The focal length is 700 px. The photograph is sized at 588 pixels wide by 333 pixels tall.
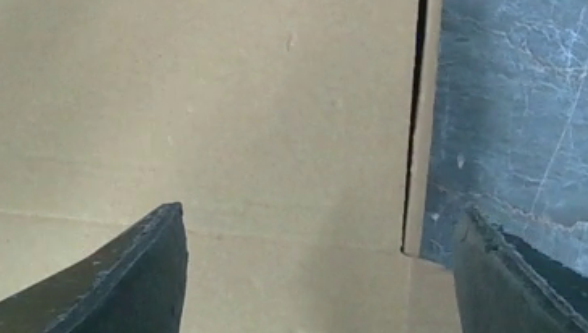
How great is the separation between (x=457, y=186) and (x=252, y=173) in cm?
9.5

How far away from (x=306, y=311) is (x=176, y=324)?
0.079 m

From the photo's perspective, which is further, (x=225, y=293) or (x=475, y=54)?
(x=475, y=54)

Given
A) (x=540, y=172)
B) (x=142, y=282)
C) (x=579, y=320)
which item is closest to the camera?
(x=579, y=320)

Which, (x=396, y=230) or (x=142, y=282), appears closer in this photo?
(x=142, y=282)

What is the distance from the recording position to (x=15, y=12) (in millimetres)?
236

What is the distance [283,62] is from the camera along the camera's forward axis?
225 mm

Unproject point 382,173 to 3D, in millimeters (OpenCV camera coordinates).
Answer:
(28, 2, 216)

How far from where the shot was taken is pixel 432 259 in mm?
271

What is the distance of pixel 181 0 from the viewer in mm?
231

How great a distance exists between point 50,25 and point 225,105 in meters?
0.066

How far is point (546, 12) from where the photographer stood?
282mm

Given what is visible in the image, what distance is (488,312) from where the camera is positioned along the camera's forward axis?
11.6 cm

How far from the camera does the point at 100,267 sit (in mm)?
107

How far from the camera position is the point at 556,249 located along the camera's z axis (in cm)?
26.6

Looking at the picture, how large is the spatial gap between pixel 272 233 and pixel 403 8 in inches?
3.27

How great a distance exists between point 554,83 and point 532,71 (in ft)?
0.033

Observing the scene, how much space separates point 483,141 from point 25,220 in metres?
0.171

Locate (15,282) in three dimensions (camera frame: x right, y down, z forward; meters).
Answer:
(-0.086, 0.035, 0.221)

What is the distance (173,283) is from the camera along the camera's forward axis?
0.135m

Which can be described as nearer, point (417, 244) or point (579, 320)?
point (579, 320)

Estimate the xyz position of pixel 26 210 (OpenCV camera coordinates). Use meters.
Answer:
(-0.084, 0.014, 0.224)

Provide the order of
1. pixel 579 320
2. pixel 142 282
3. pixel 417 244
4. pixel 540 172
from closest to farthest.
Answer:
pixel 579 320 < pixel 142 282 < pixel 417 244 < pixel 540 172
